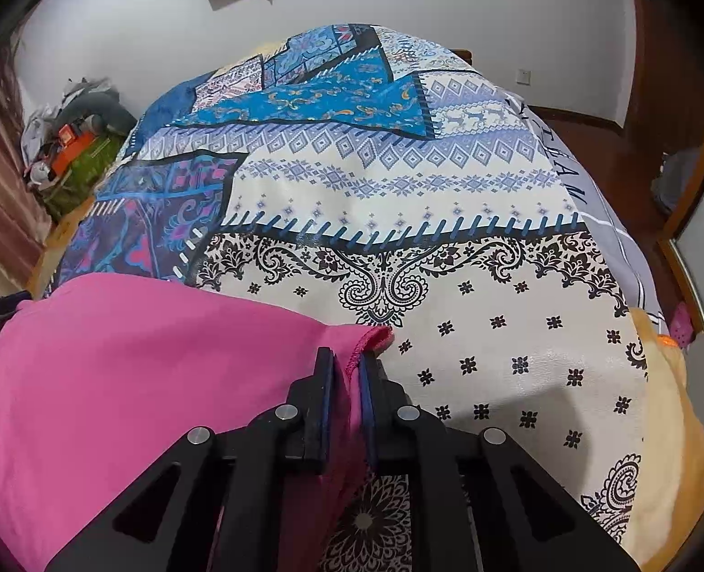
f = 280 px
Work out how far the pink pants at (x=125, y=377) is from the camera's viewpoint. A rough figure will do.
Somewhere near 3 inches.
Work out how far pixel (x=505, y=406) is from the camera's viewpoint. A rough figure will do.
Somewhere near 3 inches.
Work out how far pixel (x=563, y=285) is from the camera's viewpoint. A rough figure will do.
Somewhere near 4 inches.
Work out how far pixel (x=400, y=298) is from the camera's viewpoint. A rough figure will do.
Somewhere near 5 inches.
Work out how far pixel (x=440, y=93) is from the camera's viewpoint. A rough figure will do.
Somewhere near 9 inches.
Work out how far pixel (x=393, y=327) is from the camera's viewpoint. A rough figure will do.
Somewhere near 5 inches.
